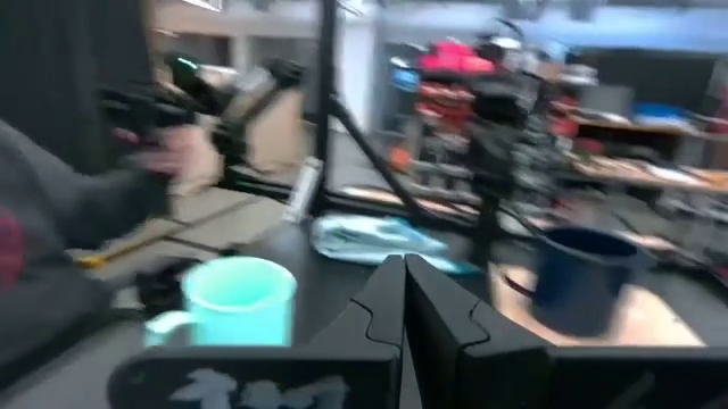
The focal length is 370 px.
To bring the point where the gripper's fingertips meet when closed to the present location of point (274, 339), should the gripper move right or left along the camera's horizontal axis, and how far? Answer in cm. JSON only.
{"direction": "left", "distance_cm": 8.9}

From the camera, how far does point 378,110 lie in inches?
165.08

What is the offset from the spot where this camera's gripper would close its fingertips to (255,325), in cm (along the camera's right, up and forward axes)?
(-9.9, -7.6, 18.5)

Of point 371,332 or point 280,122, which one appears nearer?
point 371,332

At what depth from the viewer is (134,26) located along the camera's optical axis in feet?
3.933

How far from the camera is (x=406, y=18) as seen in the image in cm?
384.6

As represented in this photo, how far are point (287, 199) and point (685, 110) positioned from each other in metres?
3.864

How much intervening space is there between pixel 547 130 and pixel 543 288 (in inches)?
9.47

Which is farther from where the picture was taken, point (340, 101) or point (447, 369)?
point (340, 101)

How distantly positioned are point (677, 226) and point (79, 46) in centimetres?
407.5

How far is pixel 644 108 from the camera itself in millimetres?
3265

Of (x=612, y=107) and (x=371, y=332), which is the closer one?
(x=371, y=332)

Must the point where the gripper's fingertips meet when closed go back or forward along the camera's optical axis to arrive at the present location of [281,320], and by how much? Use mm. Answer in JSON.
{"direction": "forward", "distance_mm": 208}

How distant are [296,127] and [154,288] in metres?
3.682

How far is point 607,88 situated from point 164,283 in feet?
12.809

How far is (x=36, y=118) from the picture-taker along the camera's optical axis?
40.89 inches

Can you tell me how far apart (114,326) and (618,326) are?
20.67 inches

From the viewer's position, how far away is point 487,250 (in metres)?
0.661

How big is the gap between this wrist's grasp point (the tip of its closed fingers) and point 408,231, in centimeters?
50.9

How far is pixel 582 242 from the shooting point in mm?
401

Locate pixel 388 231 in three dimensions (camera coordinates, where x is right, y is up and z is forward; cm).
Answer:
(3.7, -3.9, 60.4)

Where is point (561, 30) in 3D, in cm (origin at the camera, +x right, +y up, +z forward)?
(177.0, 160.8, 331.8)

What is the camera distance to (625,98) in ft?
10.729

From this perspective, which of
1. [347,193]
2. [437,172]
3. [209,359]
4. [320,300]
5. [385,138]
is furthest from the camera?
[385,138]

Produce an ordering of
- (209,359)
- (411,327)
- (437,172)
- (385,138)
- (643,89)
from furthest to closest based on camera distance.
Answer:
(385,138) > (643,89) > (437,172) > (411,327) > (209,359)

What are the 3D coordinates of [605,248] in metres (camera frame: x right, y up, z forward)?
(0.253, -0.043, 0.387)

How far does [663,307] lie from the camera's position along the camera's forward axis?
0.428 m
